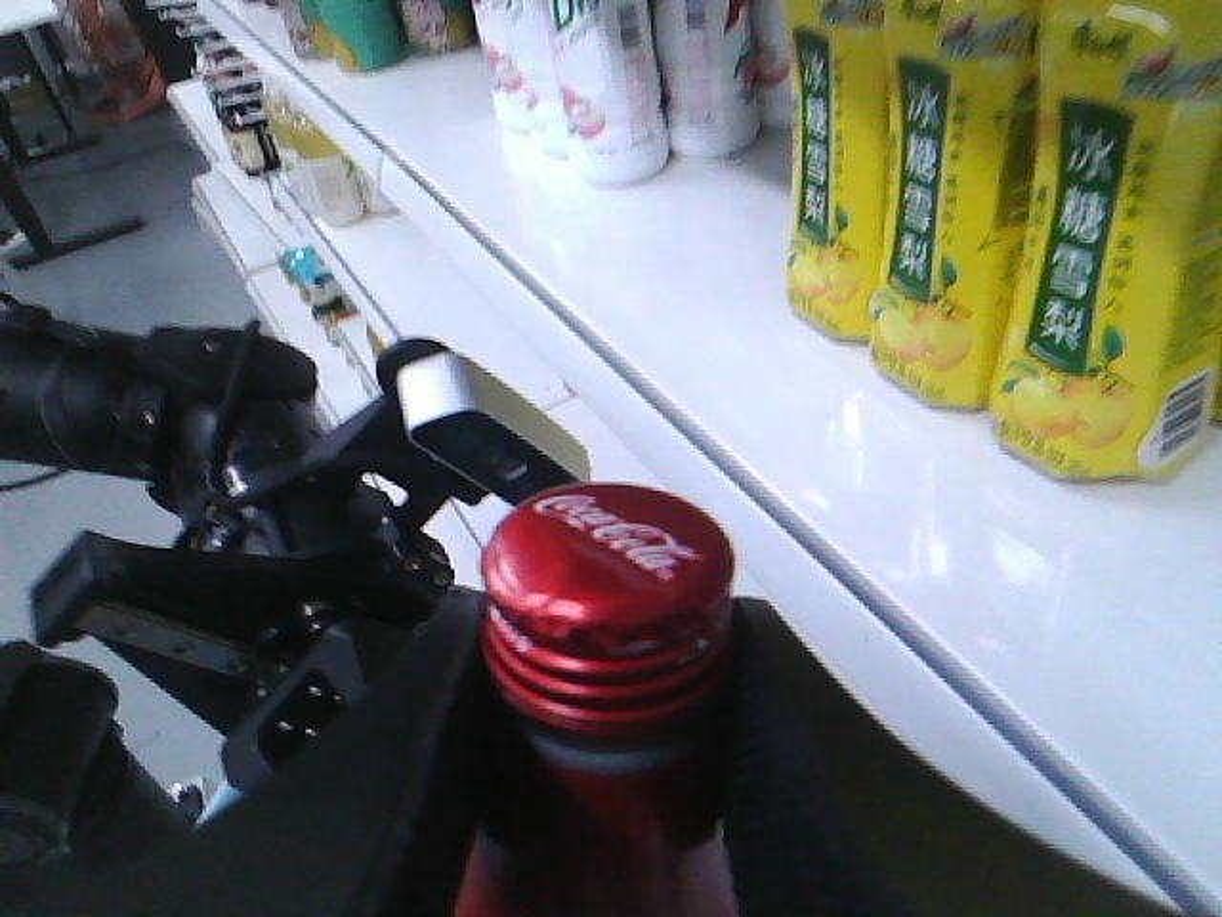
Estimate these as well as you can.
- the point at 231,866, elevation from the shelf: 196mm
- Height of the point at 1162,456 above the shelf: 19mm
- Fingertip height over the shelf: 157mm
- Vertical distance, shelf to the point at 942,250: 80mm
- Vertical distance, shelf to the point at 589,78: 75mm
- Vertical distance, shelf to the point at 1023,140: 121mm
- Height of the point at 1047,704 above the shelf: 0mm
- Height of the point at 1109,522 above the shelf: 0mm
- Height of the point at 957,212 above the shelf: 96mm
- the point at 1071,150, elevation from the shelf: 129mm
